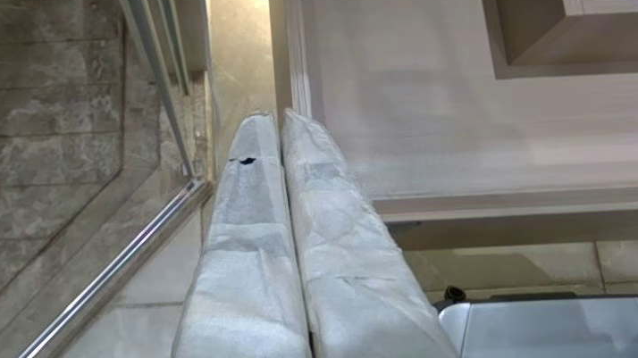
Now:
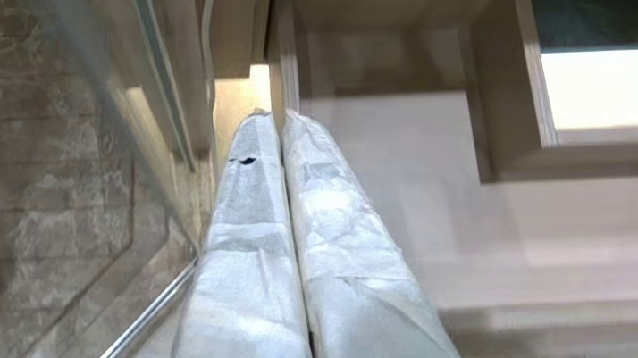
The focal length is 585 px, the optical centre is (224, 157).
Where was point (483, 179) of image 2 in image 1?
[499, 74]
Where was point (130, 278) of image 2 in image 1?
[119, 205]
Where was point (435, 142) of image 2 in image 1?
[445, 35]
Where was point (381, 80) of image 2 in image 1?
out of view
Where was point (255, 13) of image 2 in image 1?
out of view
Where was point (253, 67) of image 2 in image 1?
out of view
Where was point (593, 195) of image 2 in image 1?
[618, 90]
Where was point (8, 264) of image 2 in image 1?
out of view
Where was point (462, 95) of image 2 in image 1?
out of view
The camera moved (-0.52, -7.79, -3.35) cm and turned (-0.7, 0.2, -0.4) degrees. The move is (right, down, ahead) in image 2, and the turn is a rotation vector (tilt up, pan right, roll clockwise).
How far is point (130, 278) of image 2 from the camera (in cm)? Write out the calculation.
In image 1: (119, 205)
Lens distortion: small
With the camera's turn undone = (119, 205) rotated by (0.7, -0.2, 0.4) degrees = (117, 197)
Parallax in y = 197 - 278 = -81 px
Pixels from centre = 197 - 157 = 40 px
Depth = (focal length * move down - pixels from centre * move ahead) / parallax = (585 * (-7.79) - 40 * (-3.35)) / (-81) = (-4557.15 - (-134)) / (-81) = -4423.15 / (-81) = 54.6 cm
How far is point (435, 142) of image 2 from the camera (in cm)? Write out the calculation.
In image 1: (445, 35)
Lens distortion: small
With the camera's turn undone = (445, 35) rotated by (0.7, -0.2, 0.4) degrees = (444, 29)
Parallax in y = 29 - 142 = -113 px
Pixels from centre = 29 - 157 = -128 px
Depth = (focal length * move down - pixels from centre * move ahead) / parallax = (585 * (-7.79) - (-128) * (-3.35)) / (-113) = (-4557.15 - 428.8) / (-113) = -4985.95 / (-113) = 44.1 cm
